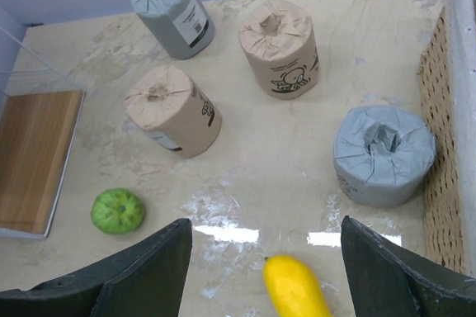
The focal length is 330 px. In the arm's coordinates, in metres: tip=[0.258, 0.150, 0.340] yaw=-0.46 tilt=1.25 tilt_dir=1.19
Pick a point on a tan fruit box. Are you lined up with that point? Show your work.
Tan fruit box: at (447, 164)
Going straight down, the gripper lands at: (326, 281)
Error right in the image ≈ 0.150 m
Error up in the image ≈ 0.114 m
Image right, in the arm's axes = (cos(yaw), sin(yaw)) = (cos(-0.46), sin(-0.46)) = (0.896, -0.444)
Image up, in the arm's axes = (-sin(yaw), cos(yaw)) = (0.444, 0.896)
Move = error right × image right + error up × image up = 0.150 × (0.896, -0.444) + 0.114 × (0.444, 0.896) = (0.185, 0.036) m
Goal = tip + move = (0.258, 0.150) + (0.185, 0.036) = (0.443, 0.186) m
Length of the move = √(0.185² + 0.036²) = 0.188 m
Lined up (within 0.02 m)? 0.188 ≥ 0.02, so no
